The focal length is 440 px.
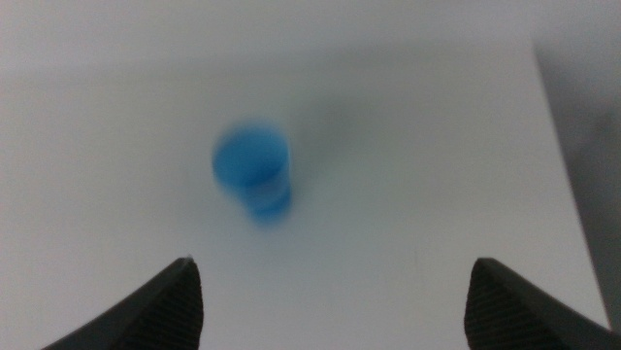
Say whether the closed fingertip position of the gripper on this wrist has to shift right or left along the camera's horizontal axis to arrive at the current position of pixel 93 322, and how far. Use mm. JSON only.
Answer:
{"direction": "left", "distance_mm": 48}

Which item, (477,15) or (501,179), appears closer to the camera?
(501,179)

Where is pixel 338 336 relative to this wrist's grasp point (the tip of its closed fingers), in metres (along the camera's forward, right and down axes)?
(0.256, 0.022, 0.104)

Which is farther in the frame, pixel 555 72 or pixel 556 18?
pixel 555 72

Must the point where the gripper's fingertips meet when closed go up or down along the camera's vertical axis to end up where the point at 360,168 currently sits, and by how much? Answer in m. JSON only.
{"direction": "up", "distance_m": 0.041}

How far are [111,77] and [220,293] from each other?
30.6 centimetres

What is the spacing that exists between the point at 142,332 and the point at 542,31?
539mm

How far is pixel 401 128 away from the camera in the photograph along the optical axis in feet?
1.53

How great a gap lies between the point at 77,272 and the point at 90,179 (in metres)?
0.10

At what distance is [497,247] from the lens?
0.40m

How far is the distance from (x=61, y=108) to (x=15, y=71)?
69mm

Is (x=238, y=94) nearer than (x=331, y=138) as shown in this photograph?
No

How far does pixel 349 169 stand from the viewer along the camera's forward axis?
0.45 meters

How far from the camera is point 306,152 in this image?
0.47 meters

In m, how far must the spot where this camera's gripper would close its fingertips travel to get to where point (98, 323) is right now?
0.06

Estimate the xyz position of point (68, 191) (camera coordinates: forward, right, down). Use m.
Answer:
(0.476, -0.254, 0.015)

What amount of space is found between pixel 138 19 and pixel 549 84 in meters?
0.50

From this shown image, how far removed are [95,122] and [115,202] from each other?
0.379 ft

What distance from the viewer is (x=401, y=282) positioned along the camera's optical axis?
391mm

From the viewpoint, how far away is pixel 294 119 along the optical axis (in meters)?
0.49

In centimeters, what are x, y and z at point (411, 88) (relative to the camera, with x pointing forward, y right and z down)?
(48.8, 12.0, -9.8)

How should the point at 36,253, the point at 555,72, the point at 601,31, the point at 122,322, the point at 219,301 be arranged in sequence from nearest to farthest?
the point at 122,322 → the point at 219,301 → the point at 36,253 → the point at 601,31 → the point at 555,72

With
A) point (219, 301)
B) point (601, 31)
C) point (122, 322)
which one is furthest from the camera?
point (601, 31)

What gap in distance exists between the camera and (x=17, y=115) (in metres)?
0.53

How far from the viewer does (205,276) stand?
1.355 ft

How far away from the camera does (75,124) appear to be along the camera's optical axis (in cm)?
51.8

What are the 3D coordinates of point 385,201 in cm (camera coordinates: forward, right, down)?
(43.0, 8.0, 2.4)
